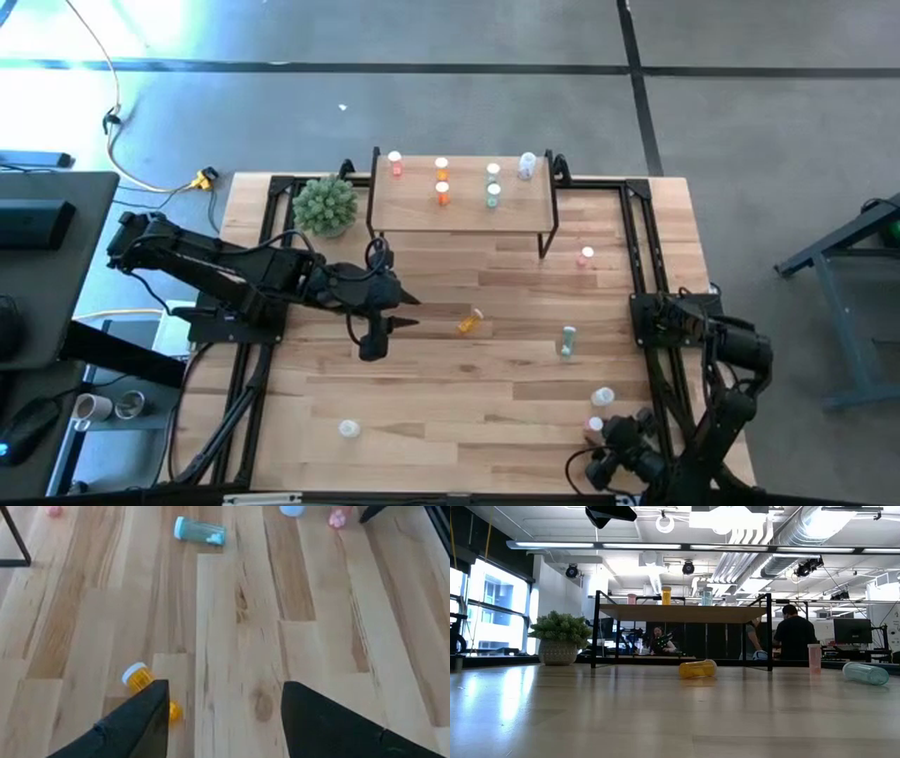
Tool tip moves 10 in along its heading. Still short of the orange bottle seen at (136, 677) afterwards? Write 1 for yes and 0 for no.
0
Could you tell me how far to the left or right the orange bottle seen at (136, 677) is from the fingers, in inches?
Left: 2.7 in
